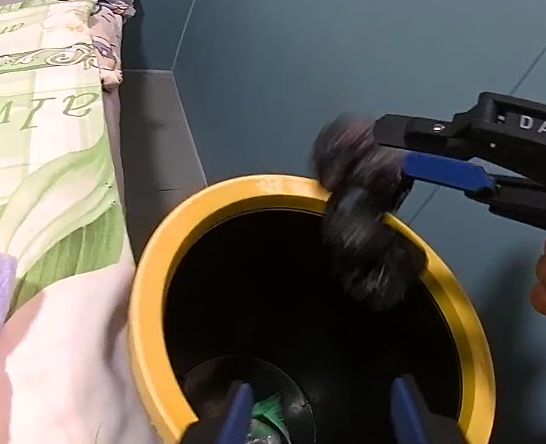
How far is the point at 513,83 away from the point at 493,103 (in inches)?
10.73

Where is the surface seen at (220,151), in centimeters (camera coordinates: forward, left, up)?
(104.3, 15.3, 20.5)

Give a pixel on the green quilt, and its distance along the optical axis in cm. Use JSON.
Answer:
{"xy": [22, 202], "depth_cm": 29.0}

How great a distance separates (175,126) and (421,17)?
105.4 cm

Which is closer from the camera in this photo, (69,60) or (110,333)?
(110,333)

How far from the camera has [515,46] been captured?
0.30 meters

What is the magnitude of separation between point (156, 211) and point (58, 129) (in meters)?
0.61

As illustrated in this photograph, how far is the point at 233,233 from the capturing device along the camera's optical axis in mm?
292

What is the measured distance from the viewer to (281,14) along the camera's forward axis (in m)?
0.74

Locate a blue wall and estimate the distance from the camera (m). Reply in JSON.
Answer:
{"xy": [321, 40], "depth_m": 0.615}

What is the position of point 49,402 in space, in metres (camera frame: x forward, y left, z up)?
(0.184, 0.148, -0.104)

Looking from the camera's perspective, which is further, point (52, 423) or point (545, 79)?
point (545, 79)

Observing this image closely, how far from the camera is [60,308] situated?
0.23m

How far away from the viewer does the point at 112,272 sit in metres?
0.28

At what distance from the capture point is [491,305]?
1.114ft

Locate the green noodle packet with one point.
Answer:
(270, 426)

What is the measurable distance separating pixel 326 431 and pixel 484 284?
0.23 meters

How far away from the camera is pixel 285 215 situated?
31.6 cm

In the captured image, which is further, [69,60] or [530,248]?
[69,60]

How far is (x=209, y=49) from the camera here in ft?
3.82
